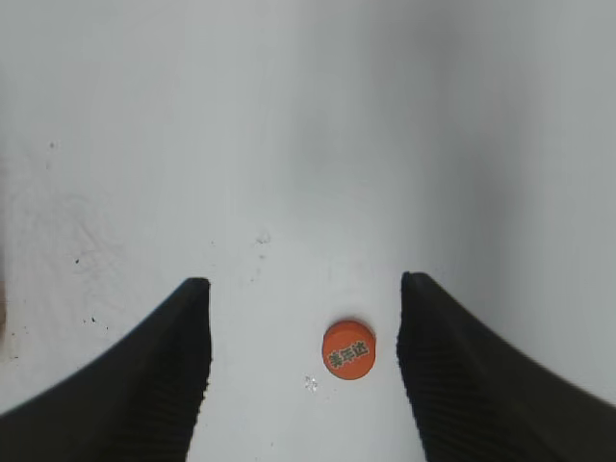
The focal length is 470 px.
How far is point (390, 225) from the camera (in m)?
0.26
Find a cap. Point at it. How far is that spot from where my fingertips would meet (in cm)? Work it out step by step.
Where the fingertips would meet: at (305, 312), depth ≈ 12.1 cm
Cap: at (347, 351), depth ≈ 25.4 cm
Forward = object depth - fingertip depth = 25.4 - 12.1 = 13.3 cm
Right of the fingertips ≈ 2.1 cm
Down from the fingertips ≈ 4.9 cm
Total distance = √(forward² + right² + down²) = √(13.3² + 2.1² + 4.9²) = 14.3 cm
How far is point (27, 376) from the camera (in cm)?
29.1
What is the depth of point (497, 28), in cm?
24.1
